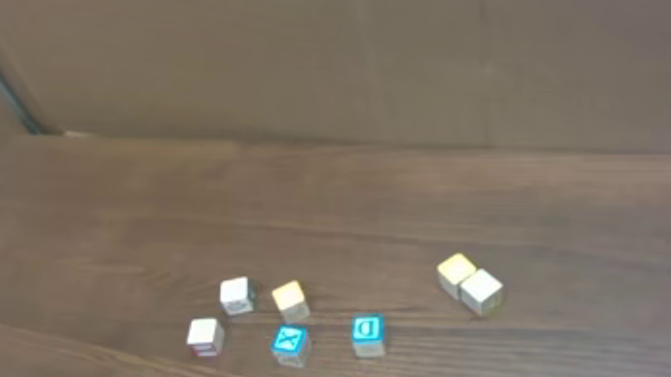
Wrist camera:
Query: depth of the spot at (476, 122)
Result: 80.3 centimeters.
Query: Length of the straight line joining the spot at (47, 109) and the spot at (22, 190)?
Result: 18.9 centimeters.
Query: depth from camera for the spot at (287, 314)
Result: 68.2 centimeters.
